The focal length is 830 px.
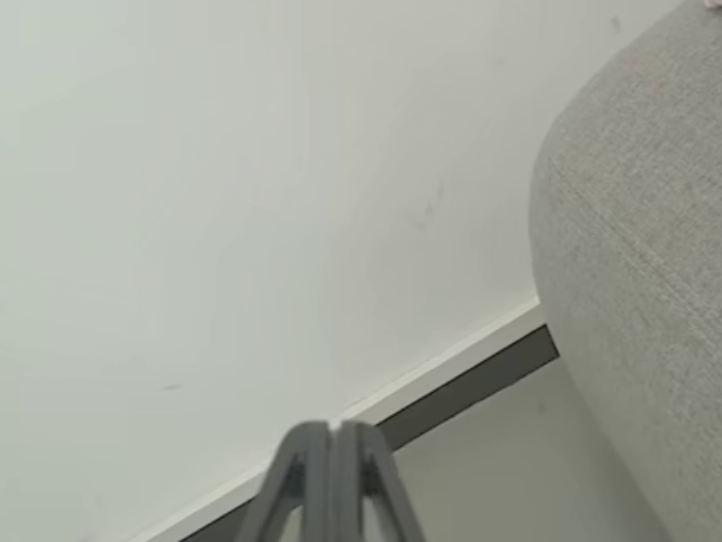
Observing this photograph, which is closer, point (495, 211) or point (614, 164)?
point (614, 164)

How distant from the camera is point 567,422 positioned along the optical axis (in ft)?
2.417

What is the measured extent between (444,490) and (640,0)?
1.448 feet

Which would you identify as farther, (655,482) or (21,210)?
(21,210)

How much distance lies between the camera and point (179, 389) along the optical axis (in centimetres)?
76.2

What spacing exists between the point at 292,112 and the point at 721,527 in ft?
1.575

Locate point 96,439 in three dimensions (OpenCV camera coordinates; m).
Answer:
(-0.256, 0.161, 0.771)

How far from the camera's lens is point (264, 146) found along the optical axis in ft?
2.215

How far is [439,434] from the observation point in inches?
32.24

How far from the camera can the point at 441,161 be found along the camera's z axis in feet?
2.312

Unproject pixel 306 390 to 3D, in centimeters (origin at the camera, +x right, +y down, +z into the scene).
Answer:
(-5.5, 11.5, 78.3)

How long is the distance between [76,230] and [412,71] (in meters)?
0.299

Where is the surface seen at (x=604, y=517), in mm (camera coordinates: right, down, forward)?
(194, 196, 638)

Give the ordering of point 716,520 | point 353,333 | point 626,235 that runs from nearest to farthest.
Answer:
point 716,520 → point 626,235 → point 353,333

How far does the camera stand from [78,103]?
640mm

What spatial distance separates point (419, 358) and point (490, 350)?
0.221 feet

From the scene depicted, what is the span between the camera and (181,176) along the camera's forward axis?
676 mm

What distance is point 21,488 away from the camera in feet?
2.564

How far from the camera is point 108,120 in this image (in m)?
0.649

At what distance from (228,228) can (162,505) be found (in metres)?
0.313

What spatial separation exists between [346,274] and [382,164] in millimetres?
102

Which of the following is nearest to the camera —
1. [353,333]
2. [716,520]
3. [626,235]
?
[716,520]

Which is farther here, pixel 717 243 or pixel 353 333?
pixel 353 333
